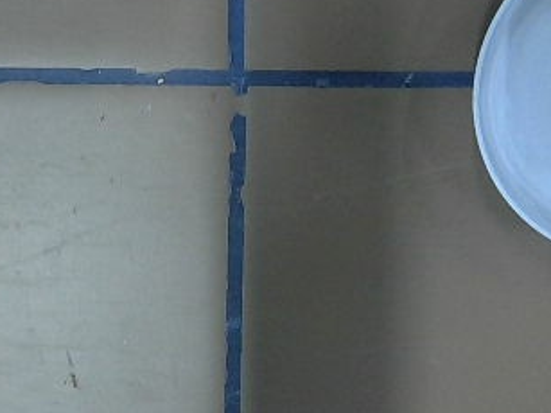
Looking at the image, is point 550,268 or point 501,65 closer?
point 501,65

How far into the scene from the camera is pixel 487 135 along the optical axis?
52.3cm

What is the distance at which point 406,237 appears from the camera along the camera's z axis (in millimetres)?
544

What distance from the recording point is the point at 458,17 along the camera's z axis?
52.1cm

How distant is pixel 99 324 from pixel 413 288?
0.665ft

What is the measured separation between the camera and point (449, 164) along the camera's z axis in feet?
1.767

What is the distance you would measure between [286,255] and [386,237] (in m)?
0.065

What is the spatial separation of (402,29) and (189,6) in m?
0.133

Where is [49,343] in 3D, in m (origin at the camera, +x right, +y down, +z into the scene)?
(-0.145, 0.089, 0.531)

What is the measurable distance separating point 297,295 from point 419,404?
109mm

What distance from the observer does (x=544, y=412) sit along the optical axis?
57.6cm

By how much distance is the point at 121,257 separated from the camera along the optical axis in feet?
1.725

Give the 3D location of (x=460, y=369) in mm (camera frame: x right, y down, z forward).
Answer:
(118, 105, 564)

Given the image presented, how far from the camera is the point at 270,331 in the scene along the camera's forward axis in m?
0.545

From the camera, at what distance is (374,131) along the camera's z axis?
0.529 metres

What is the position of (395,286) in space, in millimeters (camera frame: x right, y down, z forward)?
(76, 51, 549)

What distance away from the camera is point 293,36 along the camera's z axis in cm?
51.2

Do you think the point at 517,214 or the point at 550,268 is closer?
the point at 517,214

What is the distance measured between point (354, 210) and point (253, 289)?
0.081 m

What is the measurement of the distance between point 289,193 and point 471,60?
139 mm
